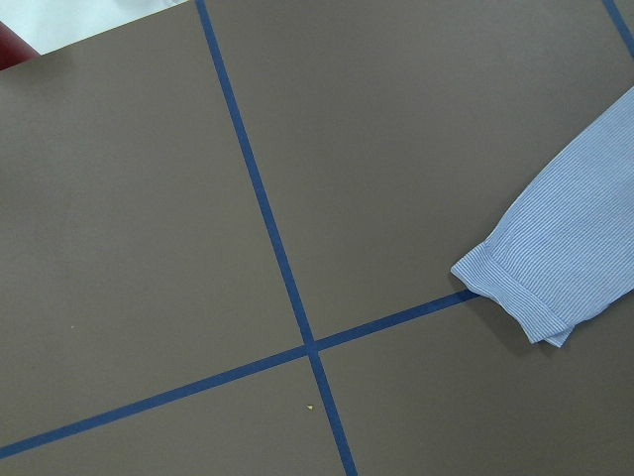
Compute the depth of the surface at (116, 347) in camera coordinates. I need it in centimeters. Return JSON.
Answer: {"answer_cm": 44.4}
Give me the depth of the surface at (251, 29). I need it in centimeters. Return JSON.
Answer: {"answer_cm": 49.6}
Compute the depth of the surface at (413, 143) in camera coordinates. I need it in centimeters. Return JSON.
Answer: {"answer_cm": 45.7}
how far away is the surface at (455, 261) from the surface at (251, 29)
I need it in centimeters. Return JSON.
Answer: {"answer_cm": 32.4}
